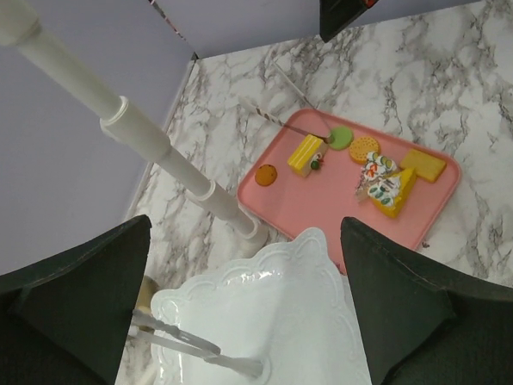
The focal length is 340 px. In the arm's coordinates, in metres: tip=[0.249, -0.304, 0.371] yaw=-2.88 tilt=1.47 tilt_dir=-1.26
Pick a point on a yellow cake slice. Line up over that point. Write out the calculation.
Yellow cake slice: pixel (388, 195)
Where the gripper would land: (382, 340)
Gap right in the image ≈ 0.048 m
Gap up in the image ≈ 0.170 m
Image right, in the arm's axes = (cos(yaw), sin(yaw)) = (cos(-2.88), sin(-2.88)) = (-0.966, -0.259)
Image up, in the arm's axes = (-sin(yaw), cos(yaw)) = (0.259, -0.966)
Move = gap right × image right + gap up × image up = 0.048 × (-0.966, -0.259) + 0.170 × (0.259, -0.966) = (-0.002, -0.177) m
Target = tip + move = (0.249, -0.304) + (-0.002, -0.177) = (0.247, -0.481) m
Distance to move = √((-0.002)² + (-0.177)²) = 0.177 m
Lined up already (within 0.02 m)? 0.177 ≥ 0.02, so no
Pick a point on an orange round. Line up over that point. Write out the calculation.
Orange round: pixel (363, 145)
Where the gripper would land: (382, 340)
Gap right in the image ≈ 0.028 m (measured in the arm's xy plane; from this camera angle, the point appears left of the landing spot)
Gap up in the image ≈ 0.279 m
Image right, in the arm's axes = (cos(yaw), sin(yaw)) = (cos(-2.88), sin(-2.88)) = (-0.966, -0.259)
Image up, in the arm's axes = (-sin(yaw), cos(yaw)) = (0.259, -0.966)
Move = gap right × image right + gap up × image up = 0.028 × (-0.966, -0.259) + 0.279 × (0.259, -0.966) = (0.045, -0.277) m
Target = tip + move = (0.249, -0.304) + (0.045, -0.277) = (0.294, -0.581) m
Distance to move = √(0.045² + (-0.277)²) = 0.281 m
Lined up already (within 0.02 m)? 0.281 ≥ 0.02, so no
